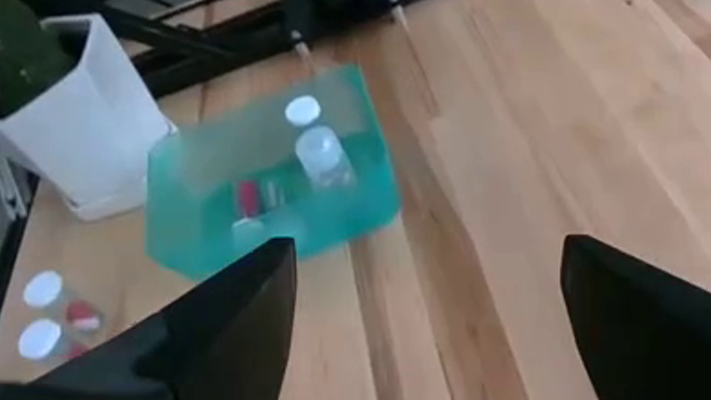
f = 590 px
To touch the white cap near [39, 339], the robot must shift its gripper 9.5 inches left, 7.7 inches down and 8.9 inches forward.
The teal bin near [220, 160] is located 16.1 inches from the end effector's fingertips.
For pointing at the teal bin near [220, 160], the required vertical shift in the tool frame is down.
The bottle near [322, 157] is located 12.6 inches from the end effector's fingertips.
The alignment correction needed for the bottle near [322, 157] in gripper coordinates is 2.1 inches left and 3.7 inches down.
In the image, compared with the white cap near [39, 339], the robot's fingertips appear higher.
